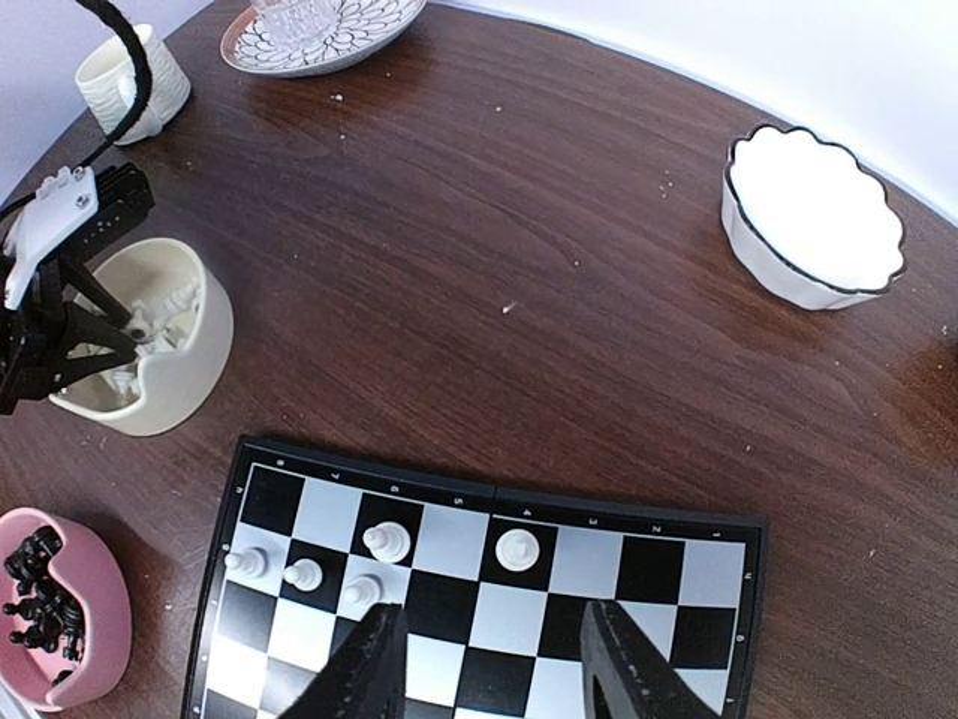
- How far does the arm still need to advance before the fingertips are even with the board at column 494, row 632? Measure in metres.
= 0.078
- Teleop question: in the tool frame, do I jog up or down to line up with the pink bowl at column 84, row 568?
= down
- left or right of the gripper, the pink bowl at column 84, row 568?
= left
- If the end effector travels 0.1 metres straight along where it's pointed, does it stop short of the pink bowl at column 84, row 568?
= No
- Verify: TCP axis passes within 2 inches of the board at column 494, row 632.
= No
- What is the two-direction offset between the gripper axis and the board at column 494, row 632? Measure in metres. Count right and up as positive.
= [0.002, -0.113]
